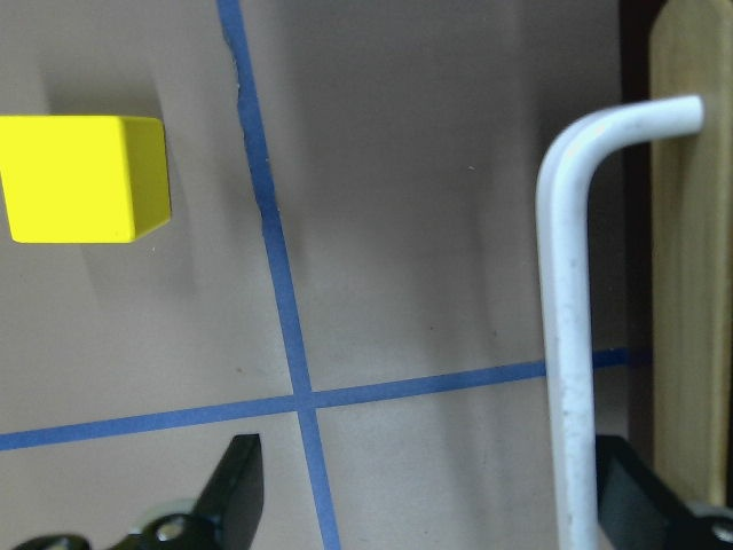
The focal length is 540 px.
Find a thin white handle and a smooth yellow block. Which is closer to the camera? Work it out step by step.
Thin white handle: at (567, 345), depth ≈ 13.5 cm
Smooth yellow block: at (85, 178), depth ≈ 20.6 cm
Compare the depths: 13.5 < 20.6
Answer: thin white handle
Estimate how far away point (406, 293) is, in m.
0.28
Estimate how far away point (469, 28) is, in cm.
24.6
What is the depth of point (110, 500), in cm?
30.4
